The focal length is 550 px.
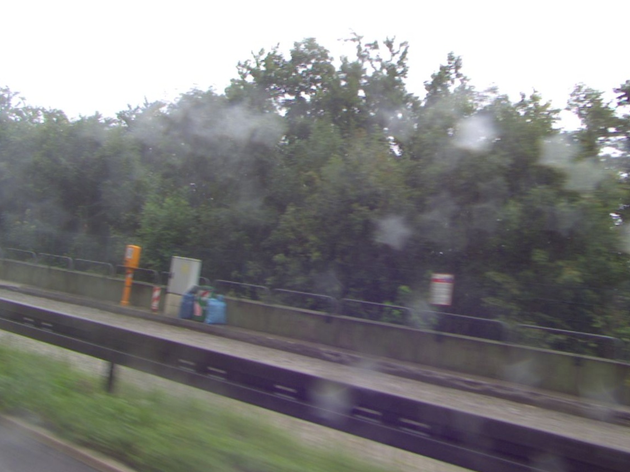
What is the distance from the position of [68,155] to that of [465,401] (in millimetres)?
22305

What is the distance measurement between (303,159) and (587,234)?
1054cm

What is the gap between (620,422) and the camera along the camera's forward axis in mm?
8169

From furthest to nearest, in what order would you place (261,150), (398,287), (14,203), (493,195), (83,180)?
(14,203), (83,180), (261,150), (398,287), (493,195)

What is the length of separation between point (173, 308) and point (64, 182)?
52.1 feet

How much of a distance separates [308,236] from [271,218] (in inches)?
91.4

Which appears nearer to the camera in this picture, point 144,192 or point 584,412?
point 584,412

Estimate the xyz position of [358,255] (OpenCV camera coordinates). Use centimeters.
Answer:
(141, 60, 1746)

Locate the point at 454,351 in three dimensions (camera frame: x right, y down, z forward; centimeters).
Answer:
(285, 225, 1086)

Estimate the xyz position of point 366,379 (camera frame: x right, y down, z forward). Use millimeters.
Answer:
(948, 2513, 9796)

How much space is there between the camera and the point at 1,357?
608cm

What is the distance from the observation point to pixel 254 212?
2093cm

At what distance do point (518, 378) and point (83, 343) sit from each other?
26.0ft

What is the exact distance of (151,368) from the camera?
583 inches

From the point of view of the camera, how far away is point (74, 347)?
506cm

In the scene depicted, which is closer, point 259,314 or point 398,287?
point 259,314

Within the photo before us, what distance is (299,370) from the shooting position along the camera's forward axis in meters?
9.57

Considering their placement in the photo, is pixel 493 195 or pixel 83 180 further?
pixel 83 180

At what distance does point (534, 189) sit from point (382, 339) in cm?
629

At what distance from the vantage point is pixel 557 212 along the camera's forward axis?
14121 mm

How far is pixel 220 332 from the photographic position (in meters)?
13.9

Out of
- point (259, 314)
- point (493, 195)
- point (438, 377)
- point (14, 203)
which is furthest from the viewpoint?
point (14, 203)

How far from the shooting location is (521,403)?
9.09 metres
